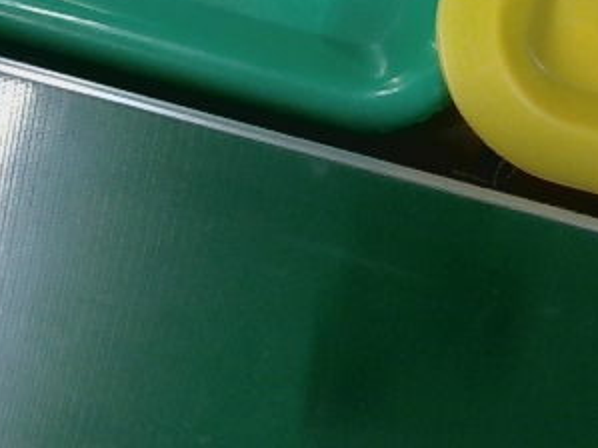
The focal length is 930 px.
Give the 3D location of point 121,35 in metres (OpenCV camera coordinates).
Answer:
(-0.042, -0.045, 0.220)

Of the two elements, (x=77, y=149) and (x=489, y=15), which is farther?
(x=489, y=15)

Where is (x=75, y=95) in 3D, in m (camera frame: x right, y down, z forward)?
(-0.043, -0.025, 0.179)

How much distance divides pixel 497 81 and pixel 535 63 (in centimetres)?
2.7

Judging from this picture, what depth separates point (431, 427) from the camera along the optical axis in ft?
0.591

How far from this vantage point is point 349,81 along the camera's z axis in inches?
8.58

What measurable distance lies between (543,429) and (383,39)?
0.108 m

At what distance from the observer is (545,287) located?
17.4 centimetres

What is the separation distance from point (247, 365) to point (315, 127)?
0.065 meters

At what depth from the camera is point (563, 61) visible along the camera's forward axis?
23.2 centimetres

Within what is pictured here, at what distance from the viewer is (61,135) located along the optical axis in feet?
0.591

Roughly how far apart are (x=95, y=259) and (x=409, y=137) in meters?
0.088

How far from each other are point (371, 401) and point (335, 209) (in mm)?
37

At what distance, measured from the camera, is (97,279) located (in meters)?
0.184

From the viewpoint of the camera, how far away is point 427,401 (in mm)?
180

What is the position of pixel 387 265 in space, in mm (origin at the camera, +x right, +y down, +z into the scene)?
(17, 8, 177)

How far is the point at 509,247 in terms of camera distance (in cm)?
17.3

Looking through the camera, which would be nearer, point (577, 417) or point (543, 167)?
point (577, 417)

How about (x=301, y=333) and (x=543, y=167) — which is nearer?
(x=301, y=333)

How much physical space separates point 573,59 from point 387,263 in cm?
9.2

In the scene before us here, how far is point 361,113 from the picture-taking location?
0.216 meters
